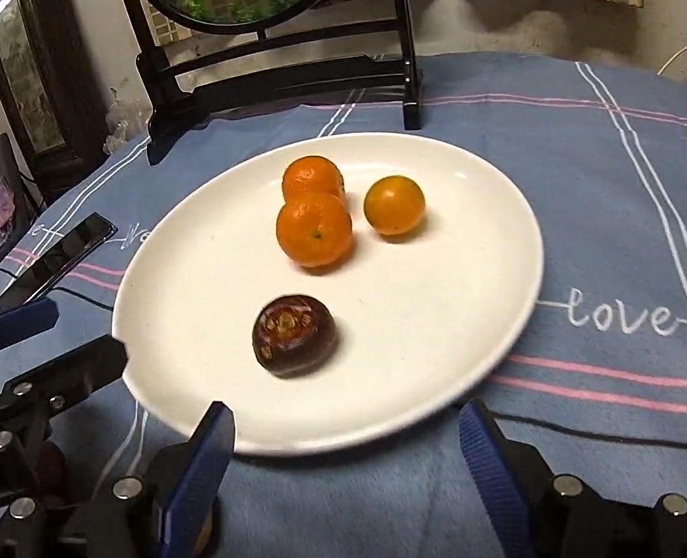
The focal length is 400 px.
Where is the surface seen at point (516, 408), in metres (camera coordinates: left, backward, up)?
(-0.077, -0.159, -0.057)

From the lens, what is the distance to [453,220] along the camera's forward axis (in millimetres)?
247

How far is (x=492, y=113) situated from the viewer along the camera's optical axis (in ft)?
1.180

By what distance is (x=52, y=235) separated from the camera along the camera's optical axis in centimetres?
38.8

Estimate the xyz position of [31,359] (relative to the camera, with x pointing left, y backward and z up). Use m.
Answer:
(0.257, -0.252, -0.062)

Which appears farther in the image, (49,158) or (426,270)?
(49,158)

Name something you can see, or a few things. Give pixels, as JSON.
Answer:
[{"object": "black cable", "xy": [682, 445]}]

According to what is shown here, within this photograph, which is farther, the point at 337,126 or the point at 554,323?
the point at 337,126

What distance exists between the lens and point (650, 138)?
27.9 cm

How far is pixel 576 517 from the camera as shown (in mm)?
58

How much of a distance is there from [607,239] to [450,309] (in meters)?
0.118

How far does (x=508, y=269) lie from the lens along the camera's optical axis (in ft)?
0.641

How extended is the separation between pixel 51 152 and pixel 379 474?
6.083ft

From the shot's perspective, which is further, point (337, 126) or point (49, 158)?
point (49, 158)

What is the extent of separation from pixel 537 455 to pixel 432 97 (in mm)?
429

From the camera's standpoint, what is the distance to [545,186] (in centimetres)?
26.2

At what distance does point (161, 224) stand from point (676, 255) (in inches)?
14.04

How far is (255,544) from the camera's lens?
0.460 ft
